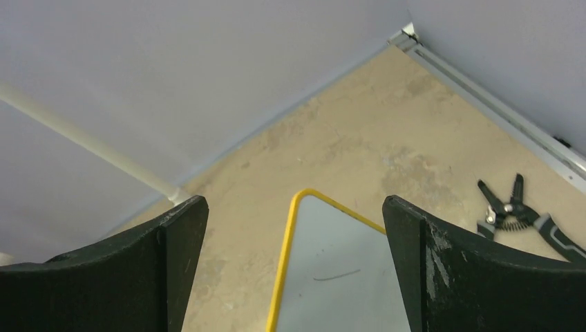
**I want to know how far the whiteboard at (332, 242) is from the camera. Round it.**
10 in.

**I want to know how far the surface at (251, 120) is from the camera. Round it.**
28 in.

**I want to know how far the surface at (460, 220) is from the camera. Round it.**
15 in.

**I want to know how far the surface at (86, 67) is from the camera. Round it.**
22 in.

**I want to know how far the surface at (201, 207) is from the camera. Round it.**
6 in.

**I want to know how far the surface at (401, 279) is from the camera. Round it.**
5 in.

